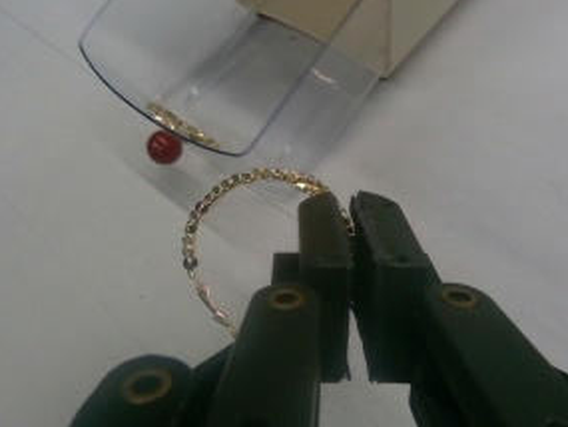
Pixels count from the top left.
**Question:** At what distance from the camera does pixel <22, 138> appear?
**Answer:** 0.280 meters

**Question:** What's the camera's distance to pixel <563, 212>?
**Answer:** 0.189 meters

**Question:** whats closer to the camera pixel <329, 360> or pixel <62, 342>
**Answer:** pixel <329, 360>

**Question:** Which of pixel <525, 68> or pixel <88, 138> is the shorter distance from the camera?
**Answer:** pixel <525, 68>

